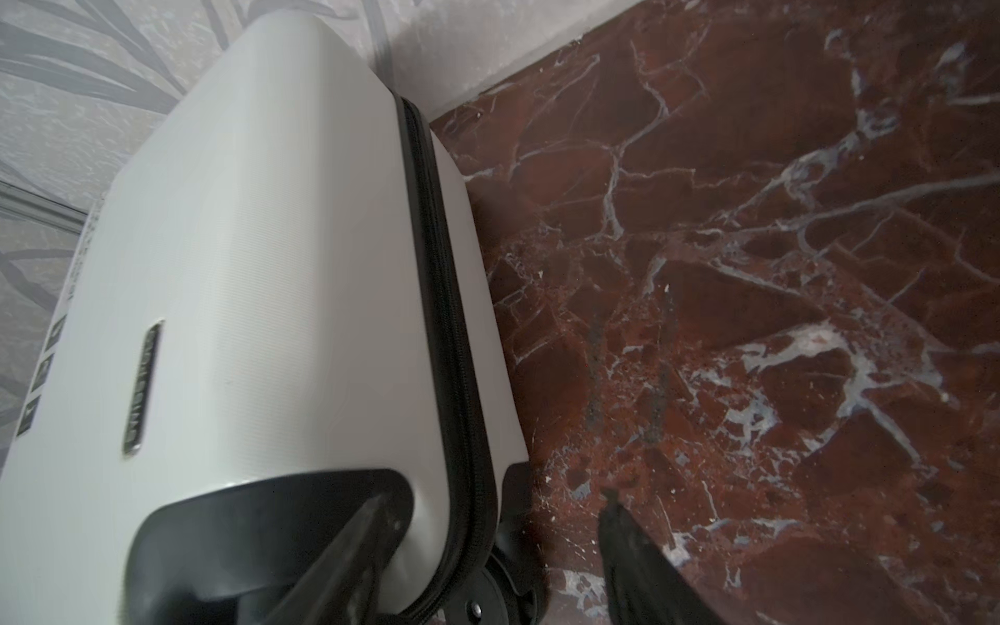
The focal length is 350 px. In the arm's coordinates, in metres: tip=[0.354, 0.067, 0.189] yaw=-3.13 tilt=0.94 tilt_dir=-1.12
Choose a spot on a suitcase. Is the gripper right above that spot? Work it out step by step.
Suitcase: at (269, 380)
Where the gripper would land: (617, 477)
Offset right in the picture ≈ -0.092 m
Offset up in the picture ≈ 0.041 m
Picture right, in the arm's axes = (cos(yaw), sin(yaw)) = (cos(-3.13), sin(-3.13)) = (-1.000, -0.012)
Picture up, in the arm's axes = (-sin(yaw), cos(yaw)) = (0.012, -1.000)
Move = offset right × picture right + offset up × picture up = -0.092 × (-1.000, -0.012) + 0.041 × (0.012, -1.000) = (0.092, -0.040) m
New position = tip + move = (0.354, 0.067) + (0.092, -0.040) = (0.446, 0.027) m
Length of the move = √(0.092² + (-0.040)²) = 0.100 m
Lined up (within 0.02 m)? 0.100 ≥ 0.02, so no
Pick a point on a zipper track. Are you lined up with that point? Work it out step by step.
Zipper track: at (463, 430)
Where the gripper would land: (617, 477)
Offset right in the picture ≈ -0.056 m
Offset up in the picture ≈ 0.027 m
Picture right, in the arm's axes = (cos(yaw), sin(yaw)) = (cos(-3.13), sin(-3.13)) = (-1.000, -0.012)
Picture up, in the arm's axes = (-sin(yaw), cos(yaw)) = (0.012, -1.000)
Move = offset right × picture right + offset up × picture up = -0.056 × (-1.000, -0.012) + 0.027 × (0.012, -1.000) = (0.056, -0.026) m
New position = tip + move = (0.354, 0.067) + (0.056, -0.026) = (0.410, 0.041) m
Length of the move = √(0.056² + (-0.026)²) = 0.062 m
Lined up (within 0.02 m)? 0.062 ≥ 0.02, so no
